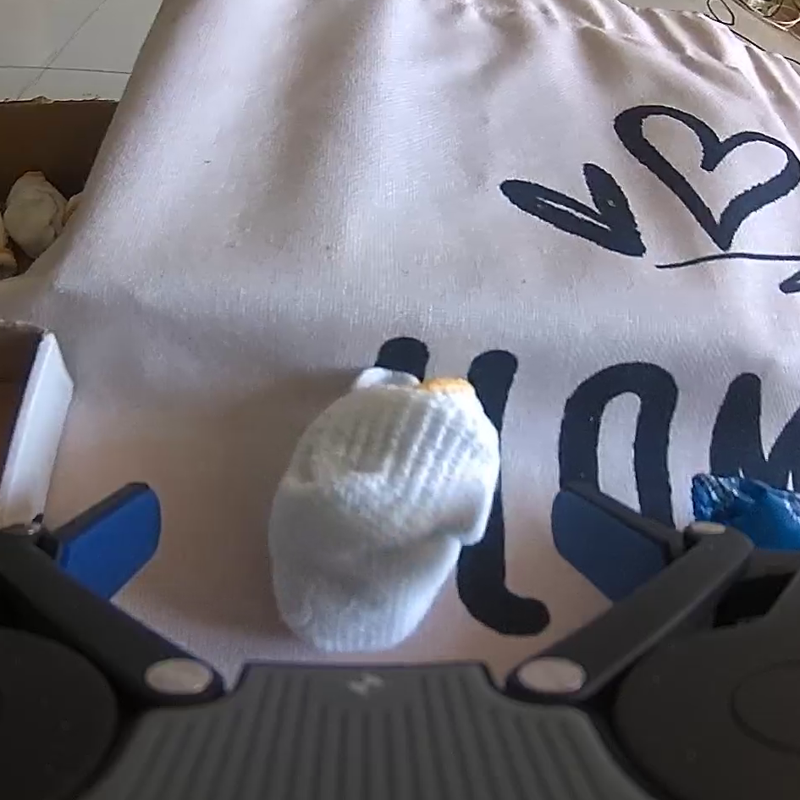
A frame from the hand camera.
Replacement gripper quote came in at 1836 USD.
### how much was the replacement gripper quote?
1836 USD

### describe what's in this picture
A gripper with blue finger pads faces a rolled white sock on a pale pink cloth printed with black hearts and lettering, with a cardboard box off to the left.

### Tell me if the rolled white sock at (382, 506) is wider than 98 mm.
no

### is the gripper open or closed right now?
Open

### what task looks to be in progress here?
It looks like rolled socks are being picked up and sorted between the cloth and a box.

